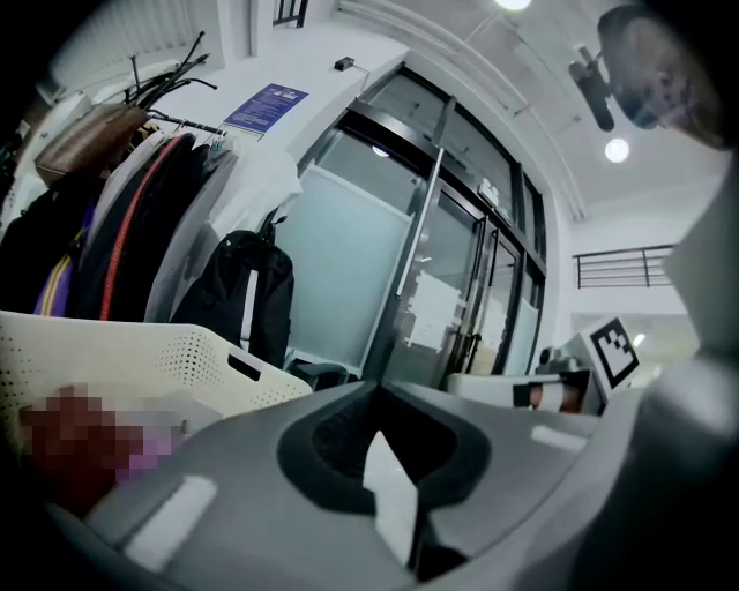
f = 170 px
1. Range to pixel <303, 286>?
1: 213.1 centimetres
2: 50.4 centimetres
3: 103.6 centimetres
3: 103.6 centimetres
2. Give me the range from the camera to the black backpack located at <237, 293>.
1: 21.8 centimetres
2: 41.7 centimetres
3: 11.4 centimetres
2: 41.7 centimetres
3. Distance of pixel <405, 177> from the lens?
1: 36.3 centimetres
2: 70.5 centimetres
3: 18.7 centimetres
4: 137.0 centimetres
4: 137.0 centimetres
